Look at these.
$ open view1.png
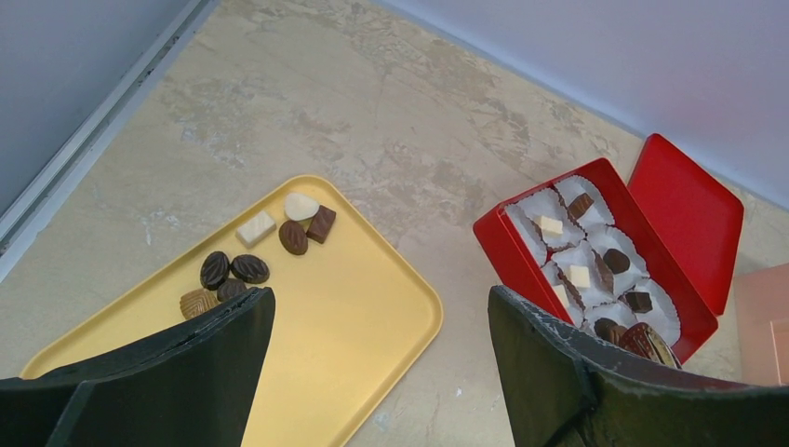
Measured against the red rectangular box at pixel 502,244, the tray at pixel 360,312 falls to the left in the image.
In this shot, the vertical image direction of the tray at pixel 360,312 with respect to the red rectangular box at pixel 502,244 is down.
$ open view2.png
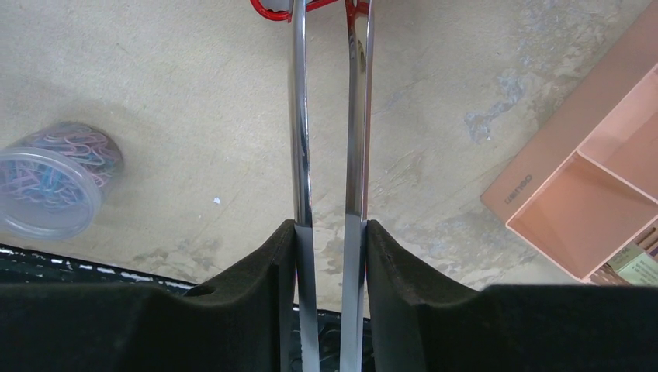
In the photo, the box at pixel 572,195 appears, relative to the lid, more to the right.
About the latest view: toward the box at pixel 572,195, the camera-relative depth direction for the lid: farther
